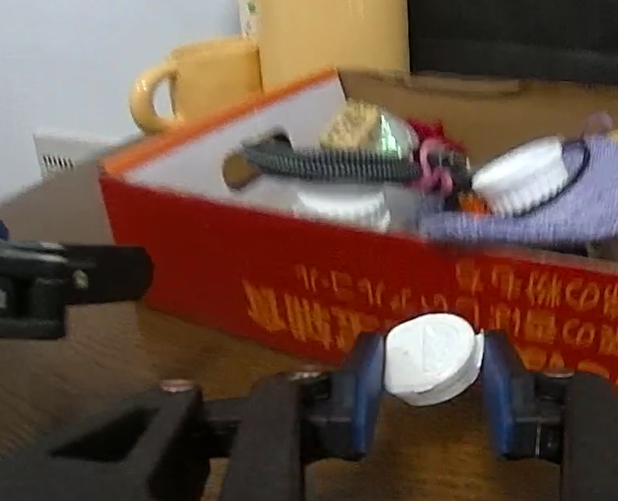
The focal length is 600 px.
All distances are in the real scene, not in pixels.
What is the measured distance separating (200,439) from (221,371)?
0.16 meters

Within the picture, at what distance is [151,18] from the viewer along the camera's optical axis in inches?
37.04

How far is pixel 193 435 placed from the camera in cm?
8.9

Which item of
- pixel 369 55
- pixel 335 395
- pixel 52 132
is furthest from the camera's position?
pixel 52 132

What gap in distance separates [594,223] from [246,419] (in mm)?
132

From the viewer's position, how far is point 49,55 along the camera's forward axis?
1.15 m

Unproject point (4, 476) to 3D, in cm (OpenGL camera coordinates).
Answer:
(-3.9, -2.8, -6.5)

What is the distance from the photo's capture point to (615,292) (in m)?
0.16

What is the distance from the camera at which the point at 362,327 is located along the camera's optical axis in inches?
8.77

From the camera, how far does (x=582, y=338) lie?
0.17m

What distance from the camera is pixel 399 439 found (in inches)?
8.11

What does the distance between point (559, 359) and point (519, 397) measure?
0.317 feet

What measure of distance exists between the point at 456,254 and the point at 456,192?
3.14 inches

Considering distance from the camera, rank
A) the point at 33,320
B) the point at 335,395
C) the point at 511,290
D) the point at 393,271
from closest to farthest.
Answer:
the point at 335,395 → the point at 33,320 → the point at 511,290 → the point at 393,271

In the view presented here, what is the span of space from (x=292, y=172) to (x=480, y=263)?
0.353 ft

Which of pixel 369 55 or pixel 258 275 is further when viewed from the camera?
pixel 369 55

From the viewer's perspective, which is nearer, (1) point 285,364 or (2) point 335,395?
(2) point 335,395

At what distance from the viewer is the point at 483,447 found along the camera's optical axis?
0.20 meters

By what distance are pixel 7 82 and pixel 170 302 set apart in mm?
1269

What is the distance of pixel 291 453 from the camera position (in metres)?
0.08

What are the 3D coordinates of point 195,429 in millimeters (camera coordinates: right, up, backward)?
(-18, -28, -90)

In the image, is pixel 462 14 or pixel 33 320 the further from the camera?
pixel 462 14

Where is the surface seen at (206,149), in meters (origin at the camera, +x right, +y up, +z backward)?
(-0.059, 0.055, -0.334)
